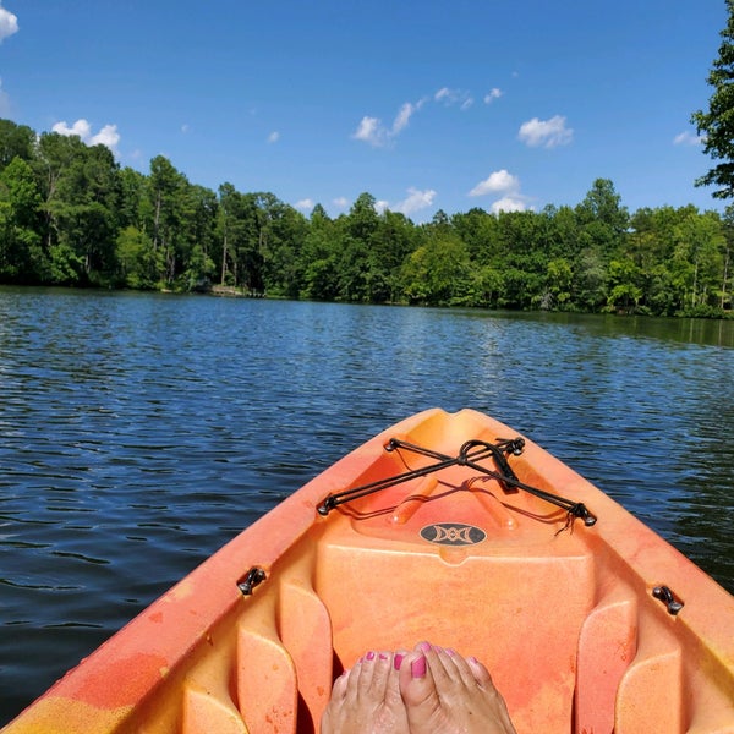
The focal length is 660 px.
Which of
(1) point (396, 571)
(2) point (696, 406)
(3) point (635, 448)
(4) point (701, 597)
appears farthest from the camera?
(2) point (696, 406)

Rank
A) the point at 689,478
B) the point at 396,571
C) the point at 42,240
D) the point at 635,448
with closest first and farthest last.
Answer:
the point at 396,571, the point at 689,478, the point at 635,448, the point at 42,240

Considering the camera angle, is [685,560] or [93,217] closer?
[685,560]

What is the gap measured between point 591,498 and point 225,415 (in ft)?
23.3

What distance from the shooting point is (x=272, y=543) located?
111 inches

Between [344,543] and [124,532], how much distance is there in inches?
109

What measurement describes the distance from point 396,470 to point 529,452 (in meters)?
0.98

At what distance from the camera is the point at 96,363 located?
1418cm

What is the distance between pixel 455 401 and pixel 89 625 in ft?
31.1

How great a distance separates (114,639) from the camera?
78.4 inches

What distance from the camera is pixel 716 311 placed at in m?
69.4

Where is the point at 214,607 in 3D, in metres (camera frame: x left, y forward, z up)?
(0.52, 2.24, -0.81)

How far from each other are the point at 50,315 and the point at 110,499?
77.9 ft

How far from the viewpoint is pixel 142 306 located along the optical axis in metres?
41.1

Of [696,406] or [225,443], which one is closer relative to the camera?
[225,443]

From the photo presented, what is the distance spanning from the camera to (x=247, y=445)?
320 inches

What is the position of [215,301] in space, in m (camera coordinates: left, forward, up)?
(14.36, 62.84, 6.22)

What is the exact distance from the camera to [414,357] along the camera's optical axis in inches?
806

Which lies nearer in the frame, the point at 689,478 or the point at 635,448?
the point at 689,478

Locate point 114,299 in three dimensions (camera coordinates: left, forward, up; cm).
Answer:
(1830, 4791, 492)

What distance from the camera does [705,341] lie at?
105 ft

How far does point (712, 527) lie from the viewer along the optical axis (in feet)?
19.8

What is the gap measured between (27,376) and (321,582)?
1079 cm
